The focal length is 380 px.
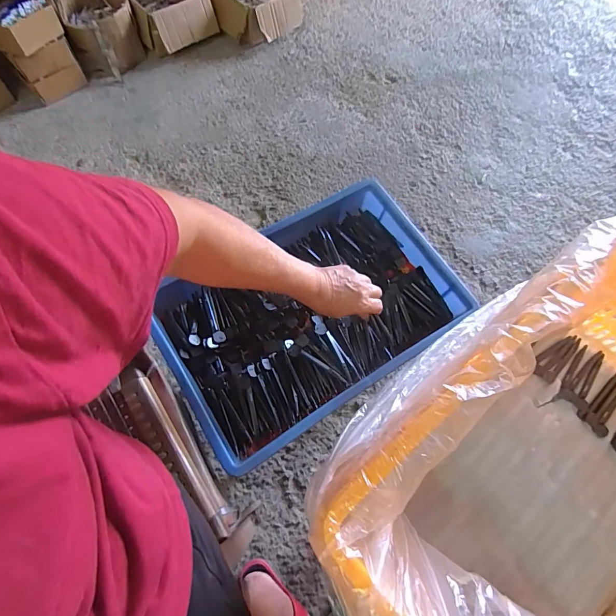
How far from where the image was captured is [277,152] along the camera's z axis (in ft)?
3.762

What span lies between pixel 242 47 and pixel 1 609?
1505mm

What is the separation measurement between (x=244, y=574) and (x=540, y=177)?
4.231ft

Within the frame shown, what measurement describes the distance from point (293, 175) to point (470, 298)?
722mm

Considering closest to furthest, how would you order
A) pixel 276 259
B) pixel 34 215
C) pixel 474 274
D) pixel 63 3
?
pixel 34 215 < pixel 276 259 < pixel 474 274 < pixel 63 3

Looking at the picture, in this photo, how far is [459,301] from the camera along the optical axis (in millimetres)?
591

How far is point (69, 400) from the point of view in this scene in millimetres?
215

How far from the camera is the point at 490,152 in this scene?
1173 mm

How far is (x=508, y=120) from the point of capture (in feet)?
4.008

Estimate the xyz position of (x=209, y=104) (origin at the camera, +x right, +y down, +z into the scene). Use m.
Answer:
(-0.312, -0.646, 1.208)

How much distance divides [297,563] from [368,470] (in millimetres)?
587

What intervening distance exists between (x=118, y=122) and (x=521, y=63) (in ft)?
4.451

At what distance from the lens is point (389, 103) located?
1235mm

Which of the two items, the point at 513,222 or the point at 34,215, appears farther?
the point at 513,222

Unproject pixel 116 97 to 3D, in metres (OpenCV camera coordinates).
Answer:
(-0.593, -0.651, 1.176)

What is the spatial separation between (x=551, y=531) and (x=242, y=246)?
1.616 ft

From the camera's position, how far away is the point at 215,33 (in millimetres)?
1262

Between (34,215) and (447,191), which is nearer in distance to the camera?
(34,215)

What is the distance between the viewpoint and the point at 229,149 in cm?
113.7

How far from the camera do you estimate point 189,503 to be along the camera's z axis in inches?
15.09

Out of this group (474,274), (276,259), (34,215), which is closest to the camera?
(34,215)

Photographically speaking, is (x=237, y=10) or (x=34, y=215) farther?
(x=237, y=10)

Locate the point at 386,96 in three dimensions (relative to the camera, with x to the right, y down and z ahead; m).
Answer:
(0.261, -0.699, 1.253)
